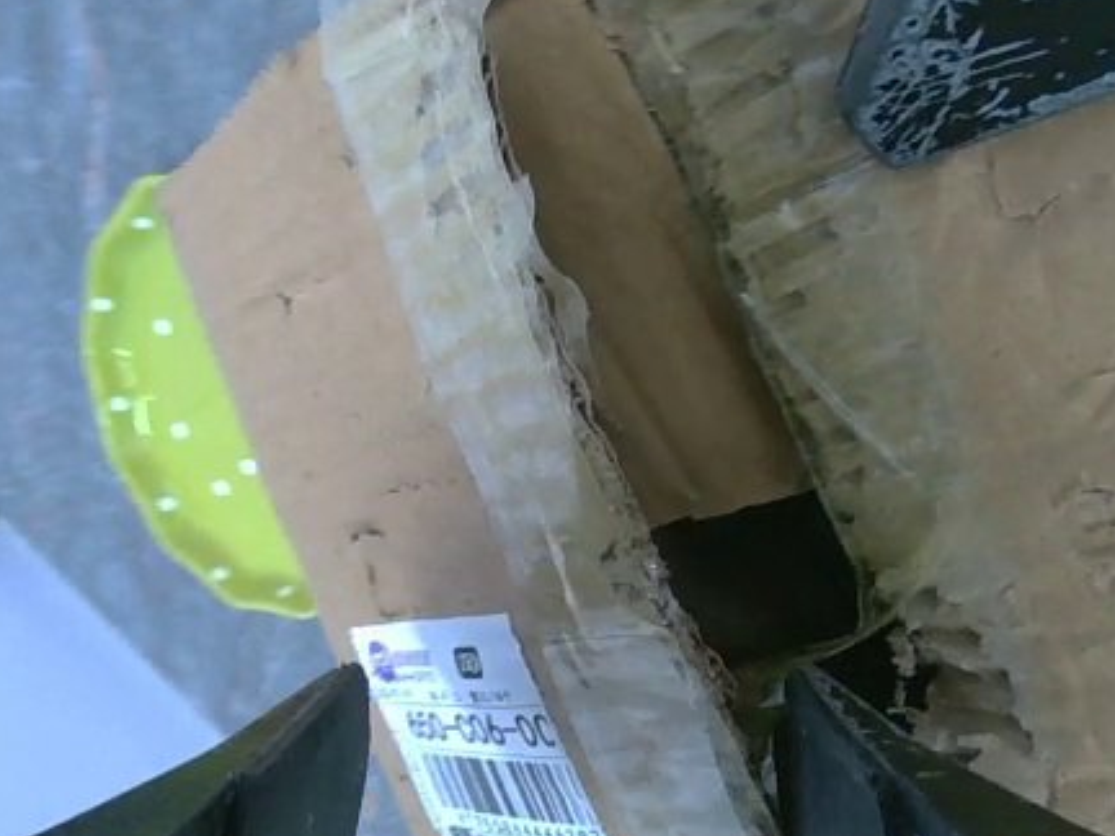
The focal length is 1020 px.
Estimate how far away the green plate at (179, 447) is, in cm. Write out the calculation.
Real size ~ 17.8 cm
Opposite edges: (103, 228), (238, 604)
Apparent size = sqrt((238 - 103)**2 + (604 - 228)**2) = 400 px
Distance from the camera = focal length * real size / apparent size = 1020 * 17.8 / 400 = 45.4 cm
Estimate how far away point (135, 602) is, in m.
0.575
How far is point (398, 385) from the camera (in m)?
0.140
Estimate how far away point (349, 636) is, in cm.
16.4
